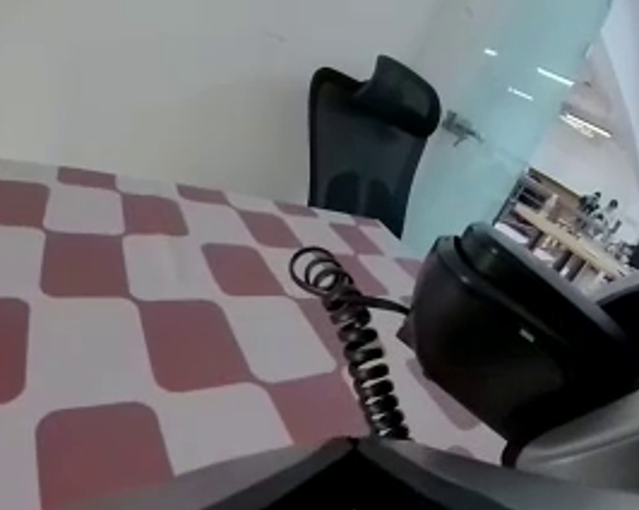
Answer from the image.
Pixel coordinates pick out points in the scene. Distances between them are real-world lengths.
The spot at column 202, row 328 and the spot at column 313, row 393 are 9 cm apart.
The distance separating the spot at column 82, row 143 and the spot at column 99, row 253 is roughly 72 cm.
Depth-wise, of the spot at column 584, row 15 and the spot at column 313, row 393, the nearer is the spot at column 313, row 393.
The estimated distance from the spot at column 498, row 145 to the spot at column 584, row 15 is 85 cm.
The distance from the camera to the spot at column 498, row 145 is 156 cm.
